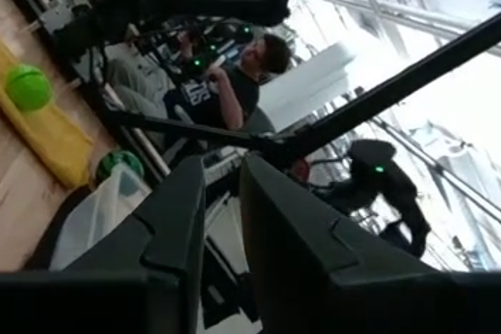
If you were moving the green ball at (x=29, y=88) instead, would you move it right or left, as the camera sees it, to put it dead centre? Right.
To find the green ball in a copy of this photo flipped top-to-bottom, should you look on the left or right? Left.
